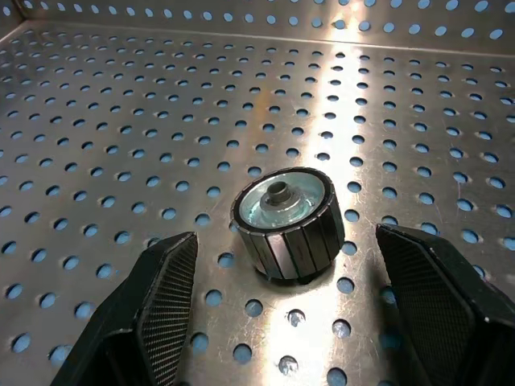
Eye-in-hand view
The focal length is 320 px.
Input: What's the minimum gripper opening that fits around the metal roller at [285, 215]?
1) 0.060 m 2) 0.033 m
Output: 2
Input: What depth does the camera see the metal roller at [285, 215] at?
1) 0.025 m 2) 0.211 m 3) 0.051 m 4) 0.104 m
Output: 4
